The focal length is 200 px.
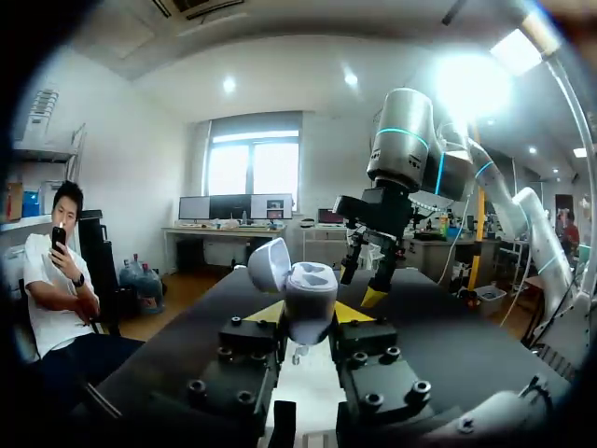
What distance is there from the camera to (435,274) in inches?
52.23

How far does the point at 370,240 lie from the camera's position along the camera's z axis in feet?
1.015

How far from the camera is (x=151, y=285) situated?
1.330 metres

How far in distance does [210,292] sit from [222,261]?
2716mm

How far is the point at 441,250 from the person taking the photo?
131.3cm

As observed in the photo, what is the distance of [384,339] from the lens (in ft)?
0.236

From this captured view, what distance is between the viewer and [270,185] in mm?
2941

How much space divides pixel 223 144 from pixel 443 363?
140.76 inches

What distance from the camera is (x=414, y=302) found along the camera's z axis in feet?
1.335

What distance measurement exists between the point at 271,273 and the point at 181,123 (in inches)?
139.04

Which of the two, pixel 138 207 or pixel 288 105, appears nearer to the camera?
pixel 138 207

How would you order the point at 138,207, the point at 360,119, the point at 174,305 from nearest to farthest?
the point at 174,305, the point at 138,207, the point at 360,119

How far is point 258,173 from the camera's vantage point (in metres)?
2.936

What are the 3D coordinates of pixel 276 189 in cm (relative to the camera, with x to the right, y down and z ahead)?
(-46.7, -60.1, 293.9)

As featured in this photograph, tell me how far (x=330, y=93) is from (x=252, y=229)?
209.8 cm

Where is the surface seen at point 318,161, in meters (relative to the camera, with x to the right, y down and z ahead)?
(0.169, -0.999, 2.796)

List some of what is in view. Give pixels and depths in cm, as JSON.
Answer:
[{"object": "case", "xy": [303, 294], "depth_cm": 9.0}]

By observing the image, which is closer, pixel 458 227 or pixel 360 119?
pixel 458 227
